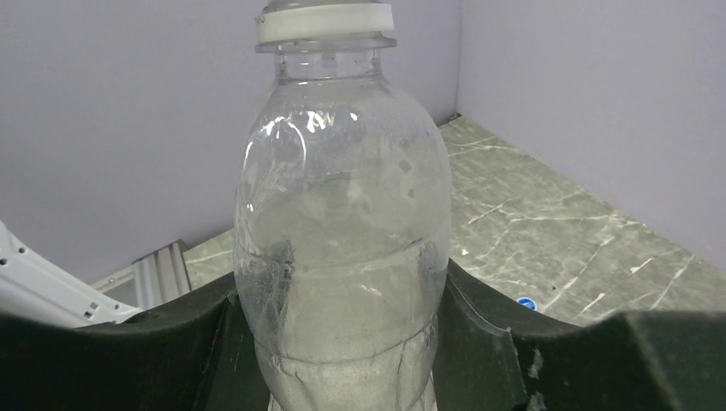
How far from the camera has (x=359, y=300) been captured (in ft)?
0.266

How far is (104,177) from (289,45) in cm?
68.7

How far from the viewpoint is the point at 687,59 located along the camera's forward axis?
1.548 feet

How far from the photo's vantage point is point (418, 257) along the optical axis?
86 mm

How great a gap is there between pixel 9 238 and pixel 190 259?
0.385 m

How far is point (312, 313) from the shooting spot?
0.266 feet

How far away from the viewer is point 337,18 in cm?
7.6

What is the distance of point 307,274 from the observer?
0.259 feet

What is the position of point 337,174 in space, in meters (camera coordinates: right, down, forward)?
(-0.007, -0.006, 0.078)

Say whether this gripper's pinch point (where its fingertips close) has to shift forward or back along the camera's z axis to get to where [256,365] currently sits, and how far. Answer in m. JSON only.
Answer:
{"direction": "back", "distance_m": 0.047}

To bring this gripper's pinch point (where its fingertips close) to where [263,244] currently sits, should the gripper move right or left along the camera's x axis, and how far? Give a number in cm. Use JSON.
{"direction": "left", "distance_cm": 1.7}

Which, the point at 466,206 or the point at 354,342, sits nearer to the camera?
the point at 354,342

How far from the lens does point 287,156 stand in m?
0.079

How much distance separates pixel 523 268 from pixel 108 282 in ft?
2.484

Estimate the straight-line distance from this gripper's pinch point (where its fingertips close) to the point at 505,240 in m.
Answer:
0.544

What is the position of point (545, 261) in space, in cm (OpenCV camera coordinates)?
(28.3, 9.3, 59.6)

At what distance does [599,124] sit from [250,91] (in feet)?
1.976

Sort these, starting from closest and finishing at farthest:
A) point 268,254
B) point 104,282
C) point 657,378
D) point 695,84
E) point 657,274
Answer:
point 657,378 < point 268,254 < point 695,84 < point 657,274 < point 104,282

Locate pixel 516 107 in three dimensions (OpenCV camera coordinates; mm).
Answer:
(305, -200, 768)

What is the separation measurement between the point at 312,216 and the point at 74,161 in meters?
0.681

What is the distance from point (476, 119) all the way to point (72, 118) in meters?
0.787

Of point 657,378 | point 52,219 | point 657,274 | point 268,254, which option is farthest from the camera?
point 52,219

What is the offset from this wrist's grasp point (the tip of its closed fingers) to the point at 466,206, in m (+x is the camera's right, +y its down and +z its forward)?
(0.188, -0.013, 0.555)

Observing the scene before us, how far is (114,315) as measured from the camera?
41.0 centimetres

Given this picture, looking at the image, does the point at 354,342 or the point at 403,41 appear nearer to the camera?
the point at 354,342

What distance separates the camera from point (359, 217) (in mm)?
78
